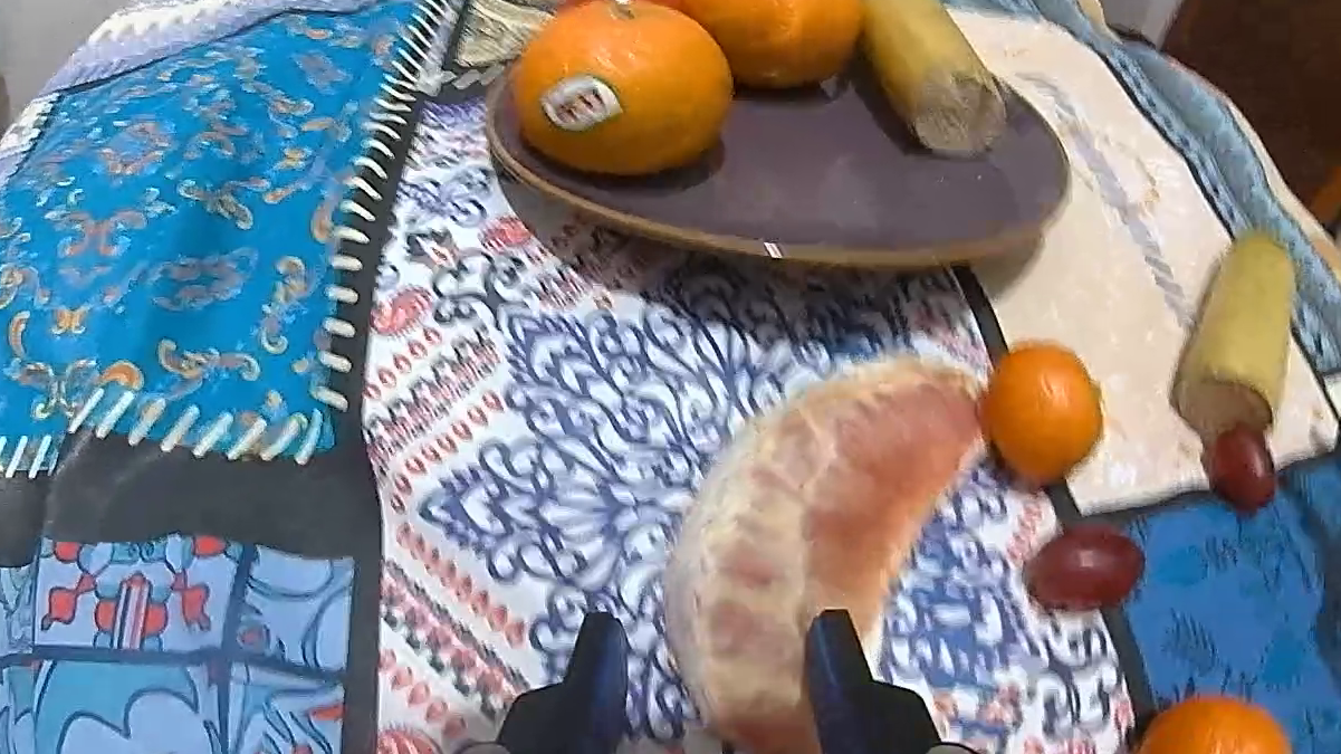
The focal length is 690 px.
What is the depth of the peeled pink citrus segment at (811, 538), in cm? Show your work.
True span ~ 4.3 cm
Opposite edges: (705, 482), (892, 580)
Span in the image = sqrt((892 - 705)**2 + (580 - 482)**2) = 211 px
Distance = focal length * true span / span in the image = 690 * 4.3 / 211 = 14.1 cm
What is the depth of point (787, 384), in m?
0.166
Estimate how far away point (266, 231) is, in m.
0.174
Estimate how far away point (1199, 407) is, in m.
0.172
